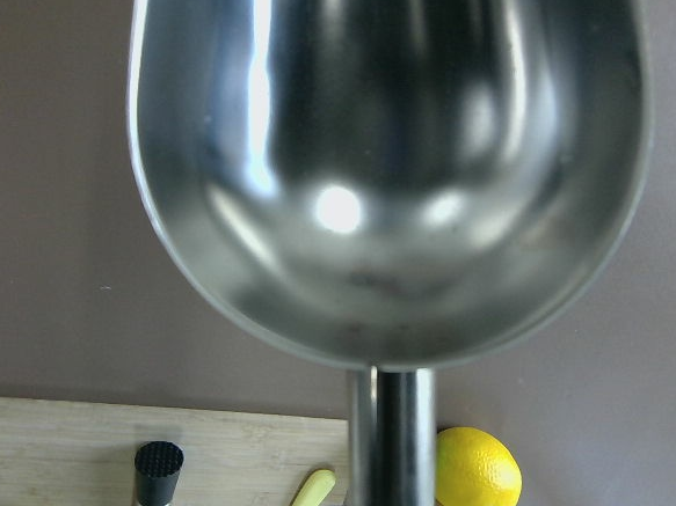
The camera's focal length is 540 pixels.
Question: Which is nearer to the camera, would you say: the point at [415, 439] or the point at [205, 391]?
Answer: point at [415, 439]

Question: the point at [264, 60] or the point at [358, 373] nearer to camera
Answer: point at [358, 373]

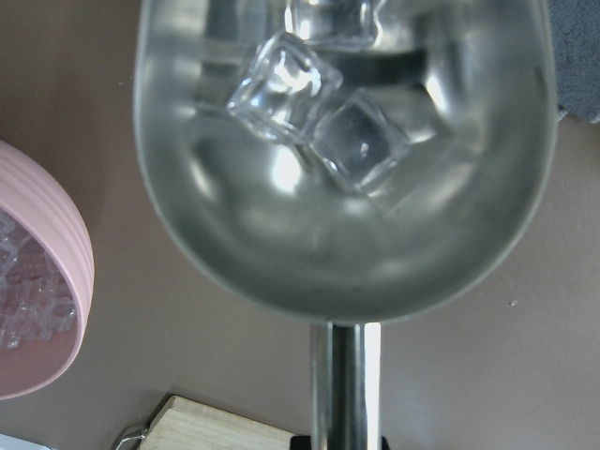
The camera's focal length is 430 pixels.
Question: Which is nearer to the camera, would you say: the point at [103, 229] or the point at [71, 263]?
Answer: point at [71, 263]

Question: the point at [118, 416] or the point at [120, 287] nearer to camera
Answer: point at [120, 287]

